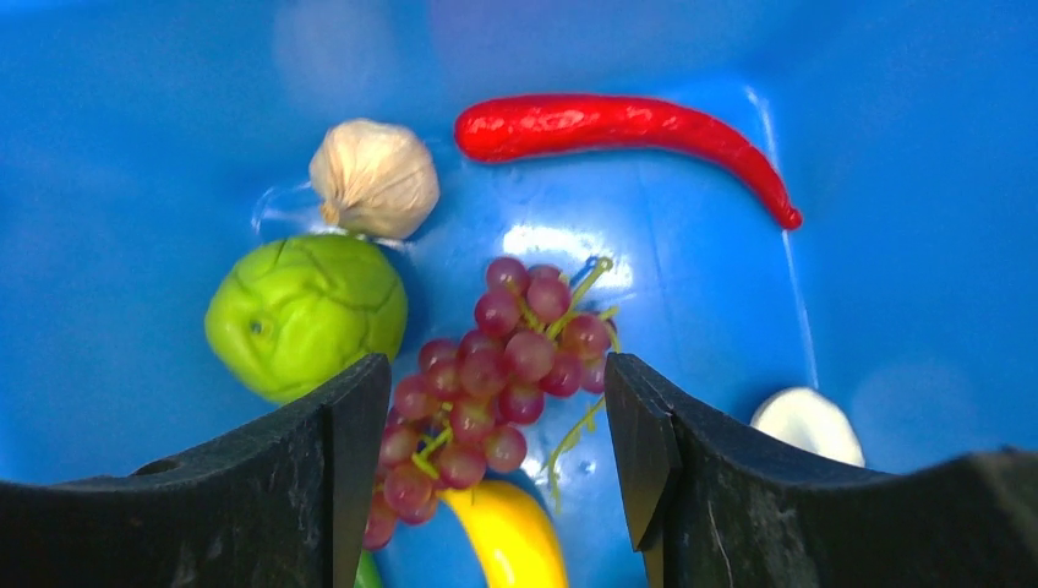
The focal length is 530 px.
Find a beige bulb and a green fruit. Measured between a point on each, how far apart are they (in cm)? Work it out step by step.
Beige bulb: at (372, 172), depth ≈ 19.6 cm
Green fruit: at (307, 306), depth ≈ 17.3 cm
Gap in the image plane ≈ 5.2 cm
Depth gap = 19.6 − 17.3 = 2.3 cm
Distance = √(gap in the image plane² + depth gap²) = √(5.2² + 2.3²) = 5.7 cm
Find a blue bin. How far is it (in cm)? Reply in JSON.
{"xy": [174, 98], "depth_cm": 15.4}
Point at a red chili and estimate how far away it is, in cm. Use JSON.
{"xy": [531, 125], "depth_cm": 21.1}
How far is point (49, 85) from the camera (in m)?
0.129
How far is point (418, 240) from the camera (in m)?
0.236
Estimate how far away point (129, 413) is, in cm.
15.3
